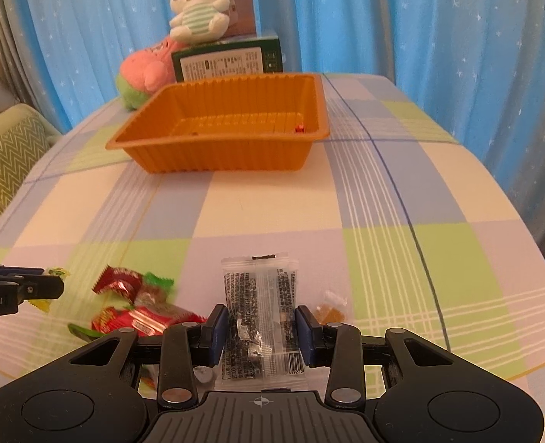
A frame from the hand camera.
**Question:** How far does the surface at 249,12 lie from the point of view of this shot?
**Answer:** approx. 51.2 centimeters

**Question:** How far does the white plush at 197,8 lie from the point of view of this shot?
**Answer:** approx. 42.6 centimeters

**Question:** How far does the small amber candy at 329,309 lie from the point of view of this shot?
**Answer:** approx. 19.8 centimeters

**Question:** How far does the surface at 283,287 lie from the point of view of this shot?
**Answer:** approx. 14.3 centimeters

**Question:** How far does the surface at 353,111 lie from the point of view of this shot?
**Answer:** approx. 47.1 centimeters

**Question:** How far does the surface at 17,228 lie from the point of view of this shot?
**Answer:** approx. 31.8 centimeters

